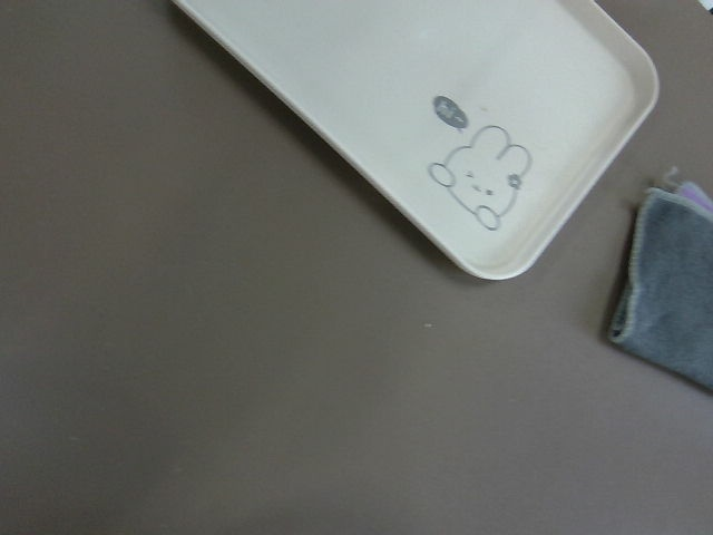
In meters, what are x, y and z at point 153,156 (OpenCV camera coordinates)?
(-0.118, -0.063, 0.298)

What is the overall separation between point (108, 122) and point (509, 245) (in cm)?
25.4

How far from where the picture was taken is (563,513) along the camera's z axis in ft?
1.030

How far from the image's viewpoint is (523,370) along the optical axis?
325mm

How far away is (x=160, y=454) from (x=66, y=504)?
0.049 metres

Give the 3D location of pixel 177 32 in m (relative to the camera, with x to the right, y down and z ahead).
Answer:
(-0.110, -0.142, 0.314)

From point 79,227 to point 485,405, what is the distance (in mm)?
256

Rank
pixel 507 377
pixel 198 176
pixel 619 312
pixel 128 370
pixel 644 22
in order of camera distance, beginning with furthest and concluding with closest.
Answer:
pixel 644 22
pixel 619 312
pixel 507 377
pixel 198 176
pixel 128 370

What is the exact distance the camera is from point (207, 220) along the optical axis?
29.8 cm

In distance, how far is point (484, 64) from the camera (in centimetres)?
35.7

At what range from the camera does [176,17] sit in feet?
1.037

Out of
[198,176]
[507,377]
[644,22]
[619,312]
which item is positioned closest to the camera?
[198,176]

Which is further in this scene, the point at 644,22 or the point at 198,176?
the point at 644,22

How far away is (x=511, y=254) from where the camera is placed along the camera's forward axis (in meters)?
0.331

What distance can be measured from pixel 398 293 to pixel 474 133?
122 mm

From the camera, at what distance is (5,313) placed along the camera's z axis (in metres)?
0.266

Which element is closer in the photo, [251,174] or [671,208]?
[251,174]

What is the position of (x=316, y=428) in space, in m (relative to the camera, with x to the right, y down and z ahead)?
(-0.023, 0.092, 0.290)

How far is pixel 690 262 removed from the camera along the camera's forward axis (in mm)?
357

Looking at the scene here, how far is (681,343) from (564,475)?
4.69 inches

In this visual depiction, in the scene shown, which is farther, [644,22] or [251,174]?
[644,22]

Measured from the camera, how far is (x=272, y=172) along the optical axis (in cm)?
31.2

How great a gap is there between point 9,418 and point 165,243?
4.58 inches
